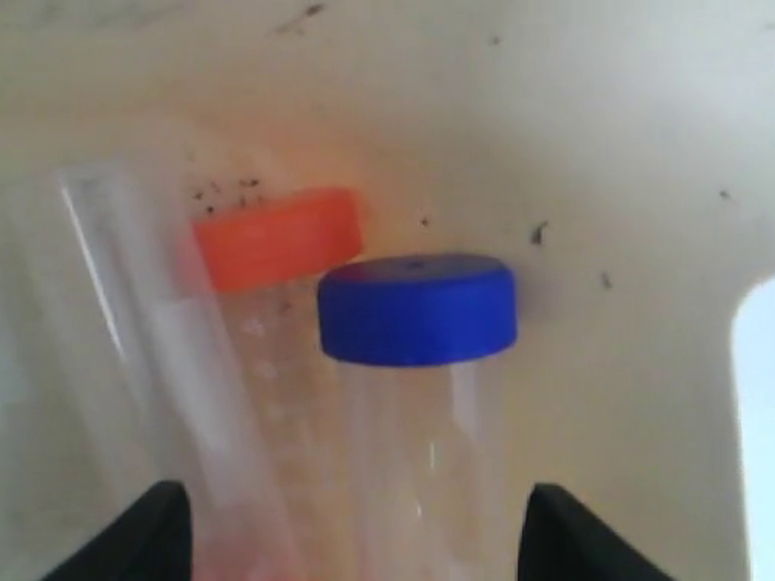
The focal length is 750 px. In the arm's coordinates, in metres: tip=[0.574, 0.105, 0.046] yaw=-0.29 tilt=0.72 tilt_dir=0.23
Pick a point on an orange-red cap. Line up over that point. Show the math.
Orange-red cap: pixel (296, 236)
Spot straight below the gripper: (226, 484)
Error right in the image: about 0.000 m
Error up in the image: about 0.049 m
Image right, in the arm's axes = (cos(yaw), sin(yaw)) = (cos(-0.29), sin(-0.29)) = (0.958, -0.286)
Image up, in the arm's axes = (-sin(yaw), cos(yaw)) = (0.286, 0.958)
Move = error right * image right + error up * image up = 0.000 * (0.958, -0.286) + 0.049 * (0.286, 0.958) = (0.014, 0.047) m
Goal = tip + move = (0.574, 0.105) + (0.014, 0.047) = (0.588, 0.152) m
Distance to move = sqrt(0.014^2 + 0.047^2) = 0.049 m
Lined up before moving (within 0.02 m)? 0.049 >= 0.02, so no
